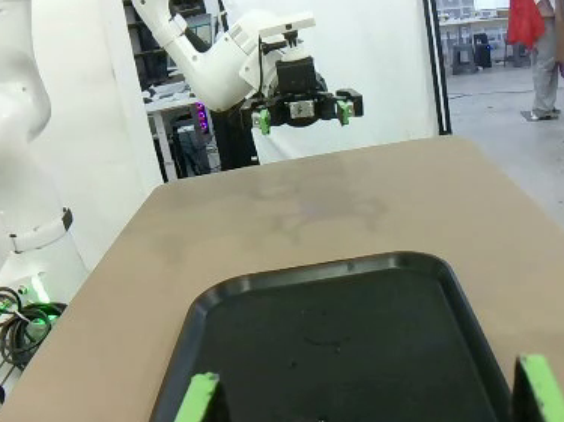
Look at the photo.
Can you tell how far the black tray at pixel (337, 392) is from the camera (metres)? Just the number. 0.40
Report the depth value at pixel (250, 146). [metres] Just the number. 2.41
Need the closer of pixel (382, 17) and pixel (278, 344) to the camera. pixel (278, 344)
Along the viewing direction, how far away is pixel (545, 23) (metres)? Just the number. 3.69
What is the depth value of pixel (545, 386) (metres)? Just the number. 0.11
